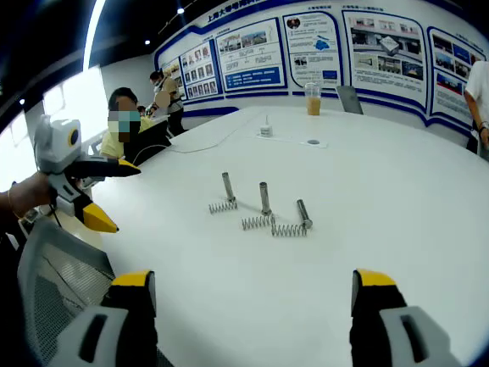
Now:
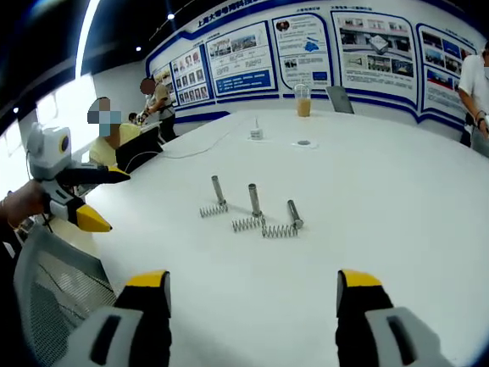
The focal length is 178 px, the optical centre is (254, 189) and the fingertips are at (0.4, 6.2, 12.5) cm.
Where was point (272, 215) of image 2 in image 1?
[281, 214]
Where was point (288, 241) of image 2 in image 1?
[297, 240]
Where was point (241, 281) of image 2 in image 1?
[249, 280]
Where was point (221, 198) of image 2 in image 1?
[231, 195]
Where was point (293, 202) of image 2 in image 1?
[303, 202]
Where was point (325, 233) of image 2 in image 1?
[334, 233]
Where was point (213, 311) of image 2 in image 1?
[219, 309]
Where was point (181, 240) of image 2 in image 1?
[189, 236]
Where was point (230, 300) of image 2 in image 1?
[236, 298]
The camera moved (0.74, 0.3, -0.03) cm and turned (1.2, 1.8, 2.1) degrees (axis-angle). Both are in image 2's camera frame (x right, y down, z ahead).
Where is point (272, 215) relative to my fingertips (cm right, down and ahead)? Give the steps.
In image 1: (281, 214)
Lens distortion: small
With the camera's turn undone = (281, 214) rotated by (-1.2, -1.8, -2.1) degrees = (276, 217)
Disparity in x = 276 - 272 = 4 px, too small to triangulate
Depth ≈ 28.9 cm
Right of the camera = (x - centre x) * depth / focal length = (272 - 254) * 28.9 / 178 = 2.9 cm
Down from the camera = (y - centre y) * depth / focal length = (215 - 189) * 28.9 / 178 = 4.2 cm
From the fingertips = (right, down, depth) - fingertips = (2.9, 4.2, 28.9) - (0.4, 6.2, 12.5) = (2.5, -2.0, 16.4) cm
Between the fingers? no
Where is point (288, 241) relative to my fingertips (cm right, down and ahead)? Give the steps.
In image 1: (297, 240)
Lens distortion: small
With the camera's turn undone = (297, 240) rotated by (-1.2, -1.8, -2.1) degrees = (293, 242)
Disparity in x = 293 - 288 = 5 px, too small to triangulate
Depth ≈ 24.1 cm
Right of the camera ≈ 4.8 cm
Down from the camera ≈ 7.3 cm
From the fingertips = (right, down, depth) - fingertips = (4.8, 7.3, 24.1) - (0.4, 6.2, 12.5) = (4.4, 1.1, 11.6) cm
Between the fingers? no
